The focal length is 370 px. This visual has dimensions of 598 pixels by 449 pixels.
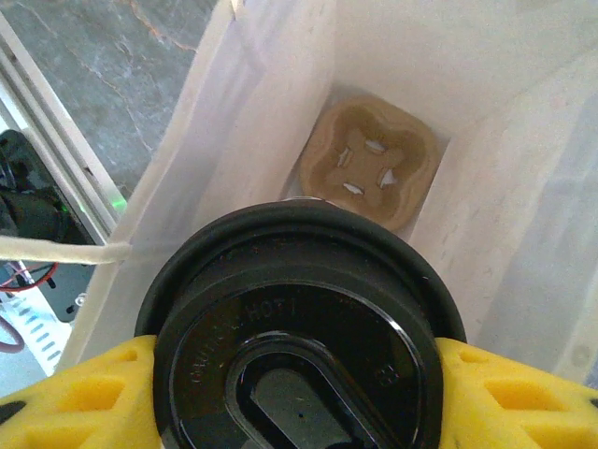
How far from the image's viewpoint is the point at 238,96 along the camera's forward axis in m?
0.133

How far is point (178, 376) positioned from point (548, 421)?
71 mm

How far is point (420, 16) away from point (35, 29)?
406mm

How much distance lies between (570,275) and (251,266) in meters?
0.092

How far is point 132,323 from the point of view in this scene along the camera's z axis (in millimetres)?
125

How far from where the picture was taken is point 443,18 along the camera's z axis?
0.172 metres

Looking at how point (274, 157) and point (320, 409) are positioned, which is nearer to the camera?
point (320, 409)

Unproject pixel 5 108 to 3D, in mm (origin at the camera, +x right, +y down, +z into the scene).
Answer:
(-314, -119, 381)

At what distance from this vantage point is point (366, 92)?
30.1 centimetres

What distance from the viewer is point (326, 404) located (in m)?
0.083

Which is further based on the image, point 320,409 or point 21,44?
point 21,44

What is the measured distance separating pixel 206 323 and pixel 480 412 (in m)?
0.057

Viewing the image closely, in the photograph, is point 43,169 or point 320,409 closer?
point 320,409

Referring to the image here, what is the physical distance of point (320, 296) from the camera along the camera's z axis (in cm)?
7.9

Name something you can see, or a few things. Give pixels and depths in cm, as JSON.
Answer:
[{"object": "brown pulp cup carrier", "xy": [374, 168], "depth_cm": 33.6}, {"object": "white paper bag", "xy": [523, 140], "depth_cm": 16.6}]

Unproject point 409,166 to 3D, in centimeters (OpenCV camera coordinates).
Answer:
(9.3, -4.7, 31.6)

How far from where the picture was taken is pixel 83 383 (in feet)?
0.231

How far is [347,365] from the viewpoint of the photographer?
83 mm
